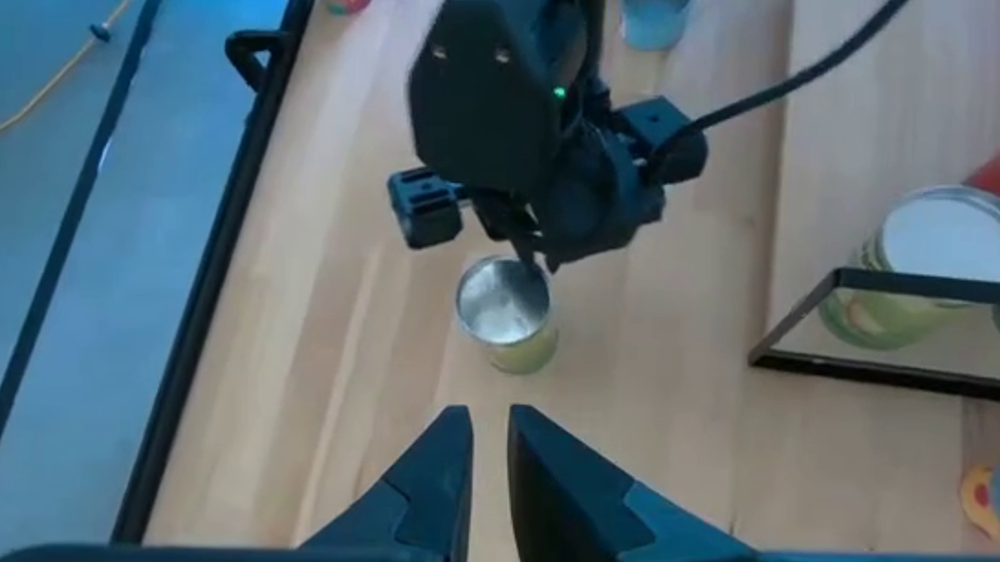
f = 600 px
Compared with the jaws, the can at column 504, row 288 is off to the right.
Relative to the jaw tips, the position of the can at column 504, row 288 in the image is higher.
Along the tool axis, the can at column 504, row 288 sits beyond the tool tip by 11.9 inches.
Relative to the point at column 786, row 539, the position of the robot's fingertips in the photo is higher.
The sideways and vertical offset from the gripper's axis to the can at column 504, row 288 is 1.6 inches right and 2.3 inches down.
